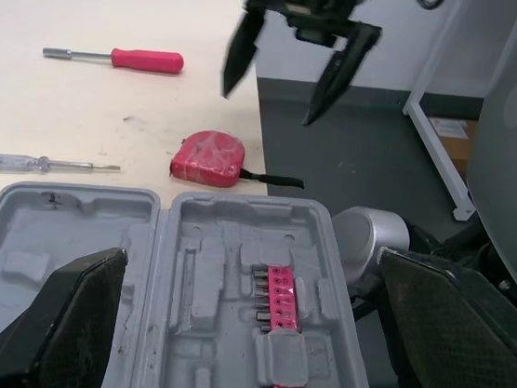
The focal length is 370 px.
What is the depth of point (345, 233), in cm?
38.9
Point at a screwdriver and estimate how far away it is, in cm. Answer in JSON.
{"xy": [139, 60], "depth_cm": 41.7}
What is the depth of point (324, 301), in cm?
22.6
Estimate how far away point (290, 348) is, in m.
0.202
